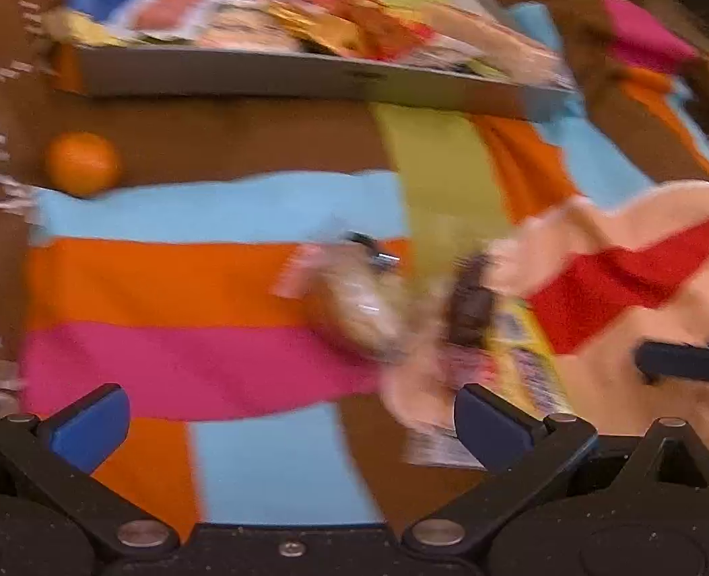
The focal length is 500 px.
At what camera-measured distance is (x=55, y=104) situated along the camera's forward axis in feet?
0.745

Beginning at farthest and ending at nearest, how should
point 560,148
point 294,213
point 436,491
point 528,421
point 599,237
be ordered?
point 560,148 > point 599,237 > point 294,213 > point 436,491 > point 528,421

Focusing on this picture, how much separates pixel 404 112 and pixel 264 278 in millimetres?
156

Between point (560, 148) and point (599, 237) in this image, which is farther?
point (560, 148)

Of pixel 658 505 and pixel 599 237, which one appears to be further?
pixel 599 237

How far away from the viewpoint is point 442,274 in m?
0.278

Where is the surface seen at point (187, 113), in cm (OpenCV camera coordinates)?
(-9.3, -9.9, 26.3)

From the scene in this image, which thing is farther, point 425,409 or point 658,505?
point 425,409

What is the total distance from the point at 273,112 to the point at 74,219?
0.427 ft

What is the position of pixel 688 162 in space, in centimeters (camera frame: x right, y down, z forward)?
(27.1, -9.5, 33.0)

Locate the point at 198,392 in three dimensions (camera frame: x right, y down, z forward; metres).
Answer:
(-0.062, 0.042, 0.192)

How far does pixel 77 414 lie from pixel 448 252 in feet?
0.731

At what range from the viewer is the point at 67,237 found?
0.632 ft

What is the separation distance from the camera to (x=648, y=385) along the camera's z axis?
0.243 meters

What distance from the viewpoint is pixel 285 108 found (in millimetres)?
279

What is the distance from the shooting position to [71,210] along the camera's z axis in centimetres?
20.6

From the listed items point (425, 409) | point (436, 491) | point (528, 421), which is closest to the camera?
point (528, 421)

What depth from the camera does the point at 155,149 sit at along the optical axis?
0.248 metres

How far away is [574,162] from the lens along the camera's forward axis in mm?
345

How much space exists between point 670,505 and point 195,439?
0.164 meters

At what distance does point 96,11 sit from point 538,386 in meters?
0.323

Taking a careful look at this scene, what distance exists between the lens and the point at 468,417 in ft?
0.426

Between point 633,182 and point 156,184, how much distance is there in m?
0.331
